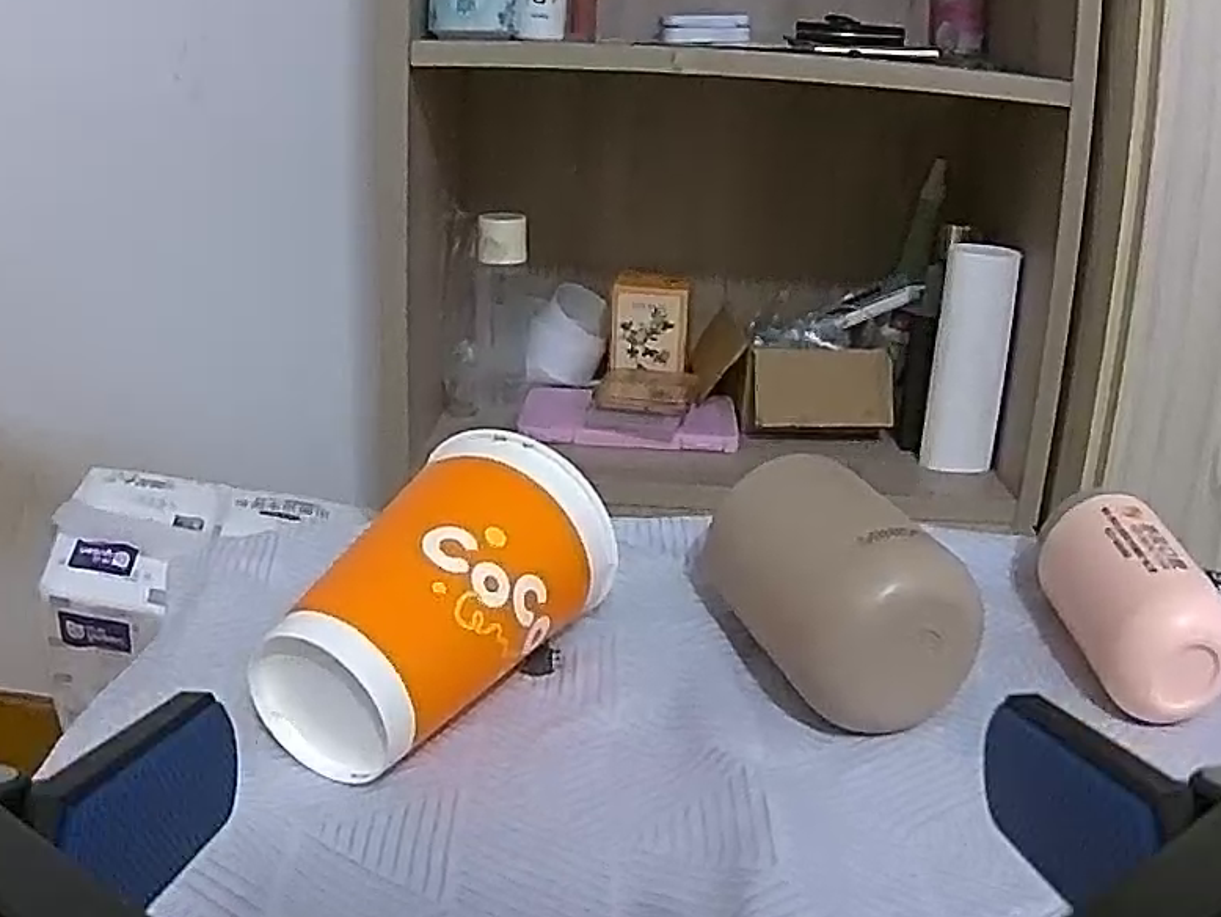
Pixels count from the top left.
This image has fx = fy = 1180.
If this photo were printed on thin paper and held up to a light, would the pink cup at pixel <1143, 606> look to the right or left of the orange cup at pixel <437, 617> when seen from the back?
left
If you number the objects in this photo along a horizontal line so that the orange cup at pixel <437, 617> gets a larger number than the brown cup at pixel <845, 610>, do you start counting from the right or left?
right
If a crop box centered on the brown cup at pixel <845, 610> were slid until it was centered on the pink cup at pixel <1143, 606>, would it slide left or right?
right
